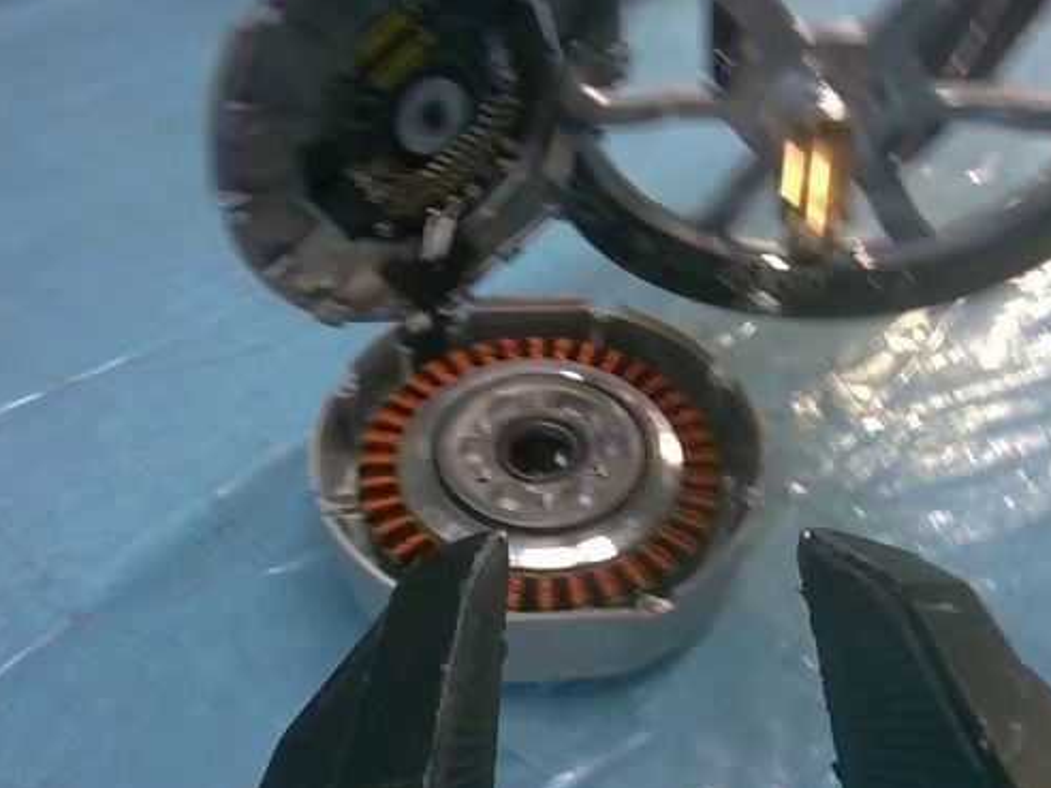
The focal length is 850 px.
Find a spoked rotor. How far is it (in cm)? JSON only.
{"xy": [832, 107], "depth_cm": 12.4}
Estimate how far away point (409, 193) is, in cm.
16.0
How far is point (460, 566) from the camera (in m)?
0.09
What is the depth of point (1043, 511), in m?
0.21
